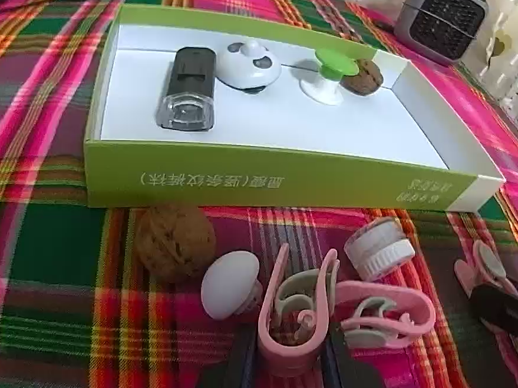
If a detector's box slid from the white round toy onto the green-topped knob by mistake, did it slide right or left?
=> right
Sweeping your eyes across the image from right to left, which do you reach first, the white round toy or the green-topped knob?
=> the green-topped knob
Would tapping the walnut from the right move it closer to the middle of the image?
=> yes
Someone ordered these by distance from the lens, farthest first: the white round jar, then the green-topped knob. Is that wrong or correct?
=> wrong
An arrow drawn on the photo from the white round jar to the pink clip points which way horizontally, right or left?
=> left
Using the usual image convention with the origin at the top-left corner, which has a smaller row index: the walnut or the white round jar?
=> the walnut
